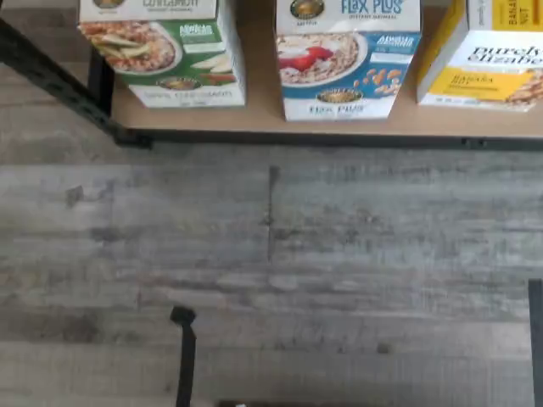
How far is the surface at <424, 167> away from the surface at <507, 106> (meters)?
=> Approximately 0.132 m.
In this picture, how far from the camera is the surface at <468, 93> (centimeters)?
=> Close to 57.0 cm.
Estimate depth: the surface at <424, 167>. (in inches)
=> Somewhere near 27.4 in.
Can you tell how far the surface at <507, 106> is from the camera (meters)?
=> Maybe 0.601 m.
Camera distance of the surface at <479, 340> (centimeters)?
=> I'd say 66.2 cm.
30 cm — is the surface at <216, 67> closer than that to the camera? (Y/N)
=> N
